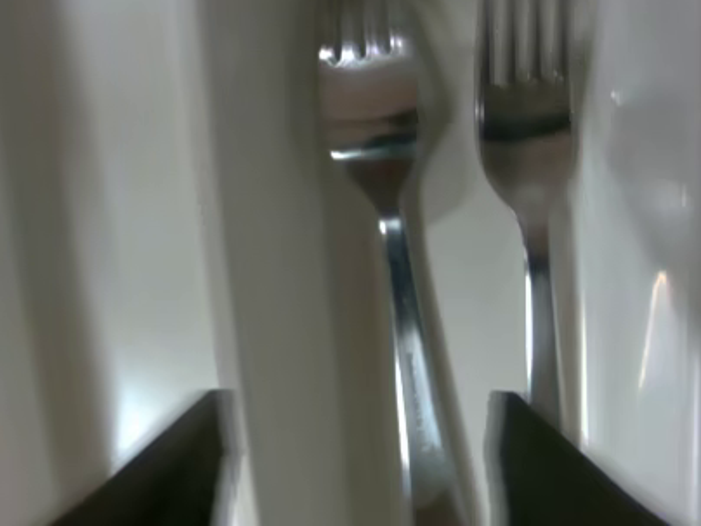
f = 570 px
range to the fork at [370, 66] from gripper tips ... 9.6 centimetres
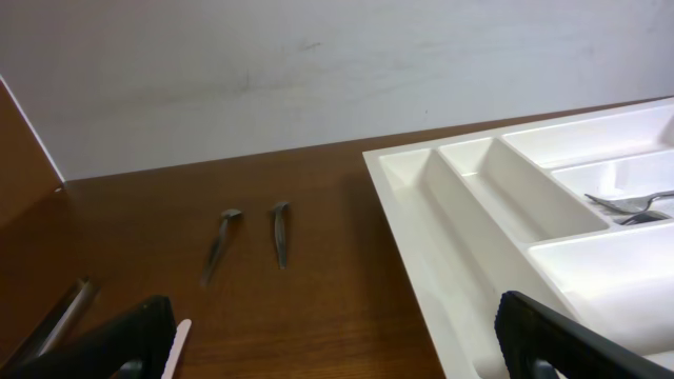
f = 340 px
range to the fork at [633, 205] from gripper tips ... 40.8 centimetres
